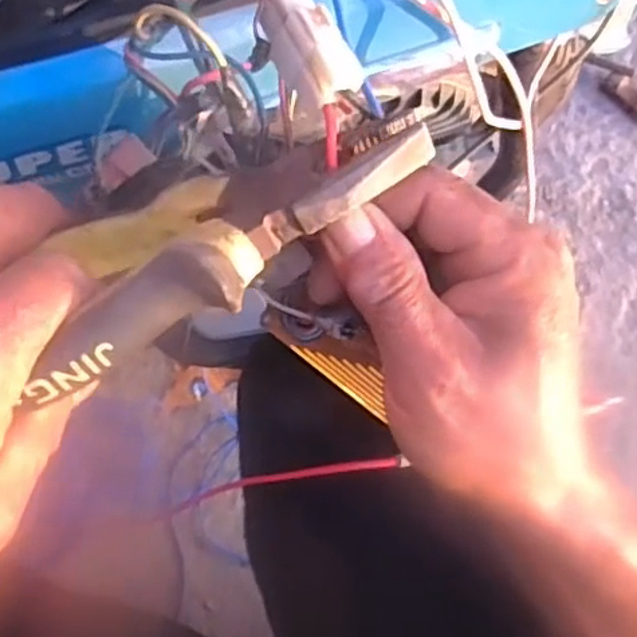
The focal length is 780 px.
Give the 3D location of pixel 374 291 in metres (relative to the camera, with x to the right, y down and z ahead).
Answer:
(0.017, -0.008, 0.237)

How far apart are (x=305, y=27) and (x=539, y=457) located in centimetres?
15.2

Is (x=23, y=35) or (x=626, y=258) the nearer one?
(x=23, y=35)

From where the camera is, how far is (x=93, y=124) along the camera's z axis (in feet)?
1.00

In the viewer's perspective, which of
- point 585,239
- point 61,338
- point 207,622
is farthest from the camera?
point 585,239

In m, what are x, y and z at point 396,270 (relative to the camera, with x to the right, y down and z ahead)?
(0.024, -0.015, 0.237)

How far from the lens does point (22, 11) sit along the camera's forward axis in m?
0.26

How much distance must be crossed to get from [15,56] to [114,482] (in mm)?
558

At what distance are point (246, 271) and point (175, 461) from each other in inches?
23.19

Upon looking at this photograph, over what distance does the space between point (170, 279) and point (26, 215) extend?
0.06 m

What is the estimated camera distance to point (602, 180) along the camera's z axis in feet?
2.79

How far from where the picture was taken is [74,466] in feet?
2.49

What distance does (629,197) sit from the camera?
85.3cm

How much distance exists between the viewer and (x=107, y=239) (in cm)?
25.5

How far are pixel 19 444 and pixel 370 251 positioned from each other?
118 mm

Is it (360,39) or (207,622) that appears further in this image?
(207,622)

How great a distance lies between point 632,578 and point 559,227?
2.067ft

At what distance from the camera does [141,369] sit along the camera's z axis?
0.79 metres

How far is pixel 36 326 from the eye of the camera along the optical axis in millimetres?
213

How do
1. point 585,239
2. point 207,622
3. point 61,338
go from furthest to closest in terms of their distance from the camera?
point 585,239 > point 207,622 > point 61,338

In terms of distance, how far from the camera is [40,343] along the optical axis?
0.705 feet

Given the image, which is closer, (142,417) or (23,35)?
(23,35)

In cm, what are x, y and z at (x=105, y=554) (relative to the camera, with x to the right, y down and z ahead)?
(-20.3, 22.6, 75.4)
